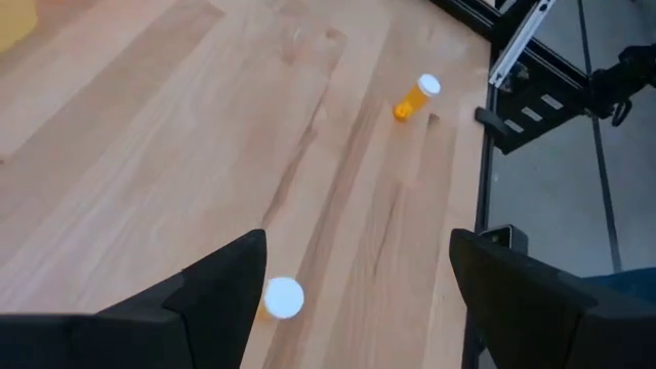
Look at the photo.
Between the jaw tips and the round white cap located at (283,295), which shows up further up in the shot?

the jaw tips

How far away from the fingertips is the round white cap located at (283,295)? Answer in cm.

12.8

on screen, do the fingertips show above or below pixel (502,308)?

above

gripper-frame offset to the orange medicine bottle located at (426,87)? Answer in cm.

9.6 right; 3.4 up; 28.9 forward

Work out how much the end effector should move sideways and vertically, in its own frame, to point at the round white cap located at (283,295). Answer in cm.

4.1 left; 8.6 down

